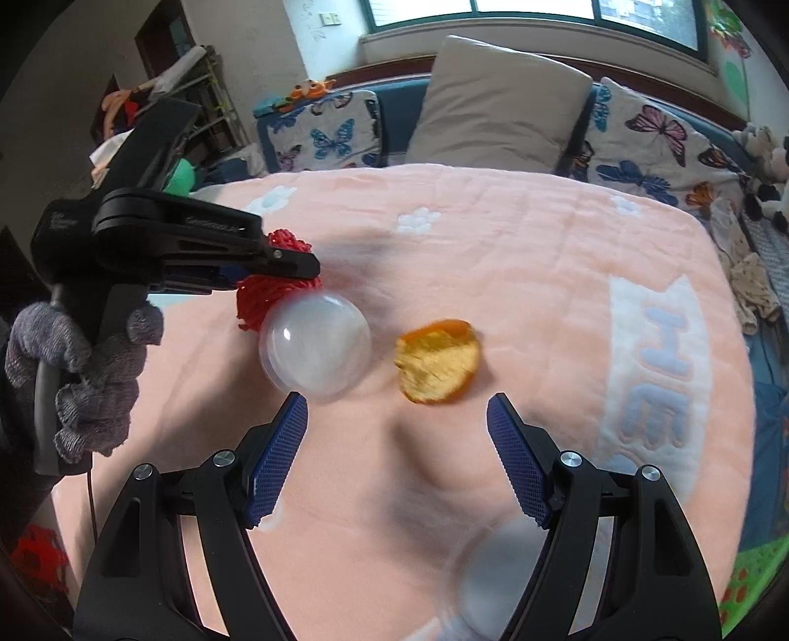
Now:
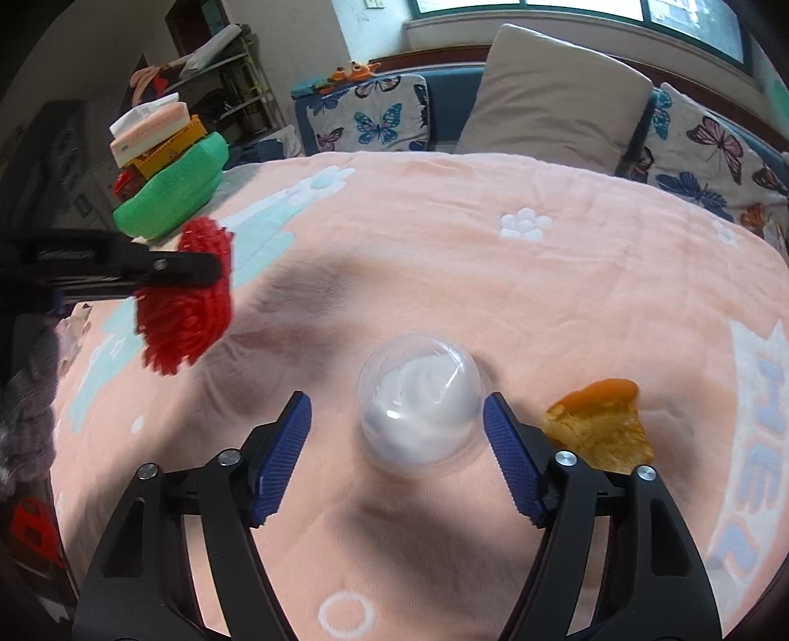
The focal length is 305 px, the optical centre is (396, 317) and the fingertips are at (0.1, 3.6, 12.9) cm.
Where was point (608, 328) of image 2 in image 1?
[465, 289]
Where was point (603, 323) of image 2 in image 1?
[461, 286]
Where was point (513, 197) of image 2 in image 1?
[412, 200]
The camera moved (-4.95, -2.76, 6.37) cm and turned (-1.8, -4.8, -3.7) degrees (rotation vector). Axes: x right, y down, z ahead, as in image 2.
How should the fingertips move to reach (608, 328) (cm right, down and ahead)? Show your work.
Match in image 1: (465, 289)
Lens distortion: too large to triangulate
Estimated depth ≈ 13.9 cm
Right of the camera ≈ 11.7 cm
Down from the camera ≈ 0.6 cm
From the fingertips = (right, down, depth) − fingertips = (11.7, 0.6, 13.9) − (0.1, 3.6, 12.9) = (11.6, -3.0, 1.0) cm
Between the fingers? no
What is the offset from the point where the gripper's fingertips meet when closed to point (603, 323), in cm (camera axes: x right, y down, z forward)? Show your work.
Match in image 1: (461, 286)
Lens distortion: too large to triangulate
Estimated depth ≈ 14.1 cm
Right of the camera ≈ 11.5 cm
Down from the camera ≈ 0.3 cm
From the fingertips = (right, down, depth) − fingertips = (11.5, 0.3, 14.1) − (0.1, 3.6, 12.9) = (11.4, -3.3, 1.2) cm
Between the fingers? no
